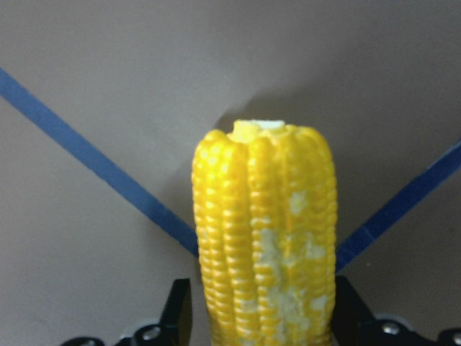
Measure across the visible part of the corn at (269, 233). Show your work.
Real size ≈ 5.2 cm
Endpoints: (197, 233), (335, 233)
Apparent size = 335 − 197 = 138 px
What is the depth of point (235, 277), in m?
0.122
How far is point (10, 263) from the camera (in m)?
0.195
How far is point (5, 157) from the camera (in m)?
0.177
